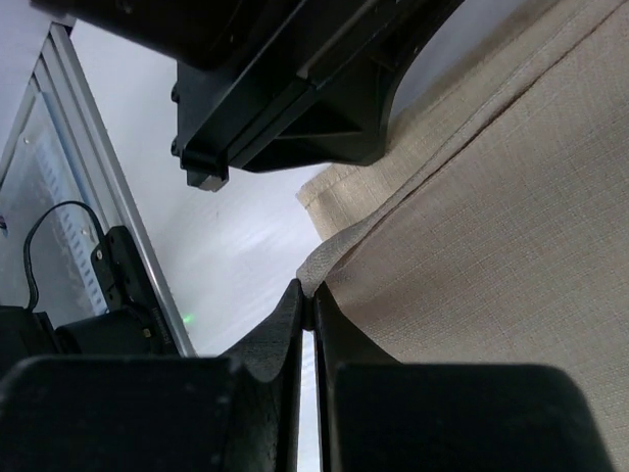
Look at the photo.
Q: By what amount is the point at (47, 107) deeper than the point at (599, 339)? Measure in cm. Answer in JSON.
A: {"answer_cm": 26.0}
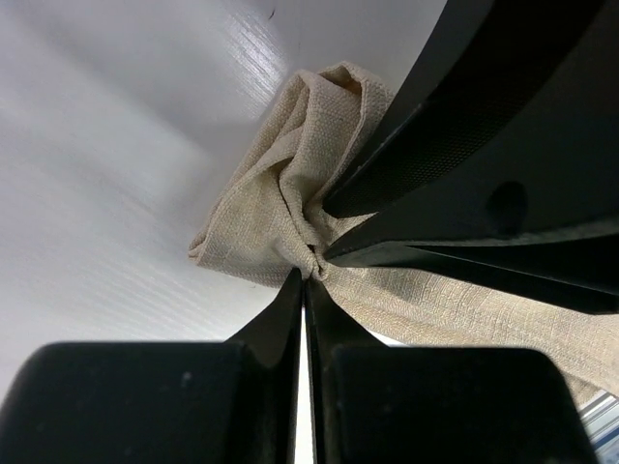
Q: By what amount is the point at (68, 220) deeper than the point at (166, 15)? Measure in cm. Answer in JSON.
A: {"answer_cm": 2.2}
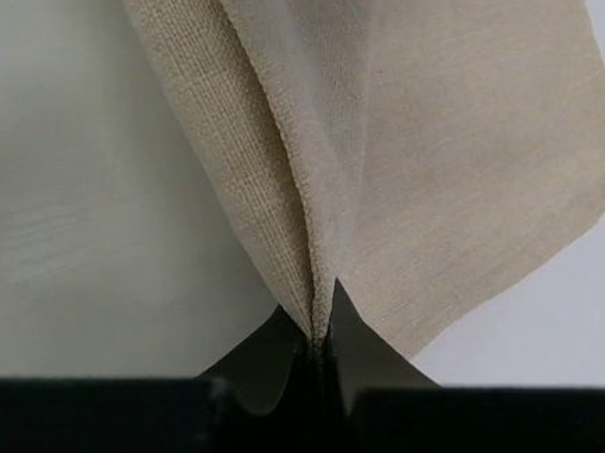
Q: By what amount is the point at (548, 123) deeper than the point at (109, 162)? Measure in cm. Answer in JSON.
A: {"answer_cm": 11.5}
